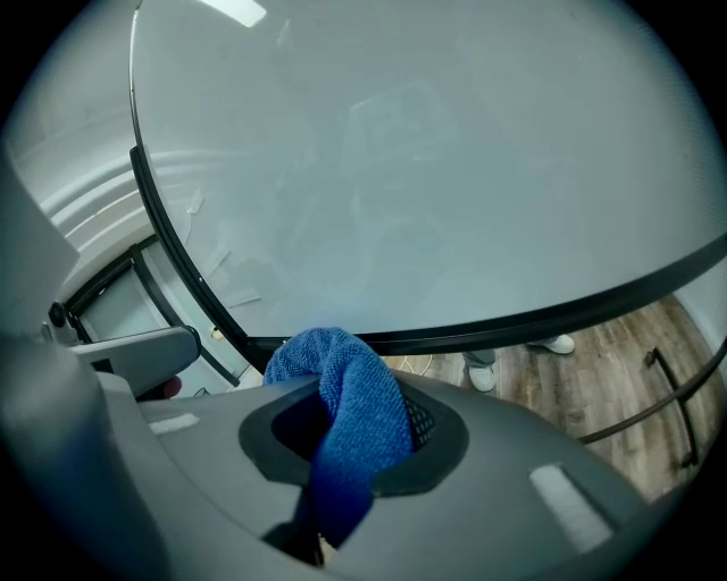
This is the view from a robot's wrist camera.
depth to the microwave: Microwave not visible
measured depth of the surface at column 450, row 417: 5 centimetres
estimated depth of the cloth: 7 centimetres
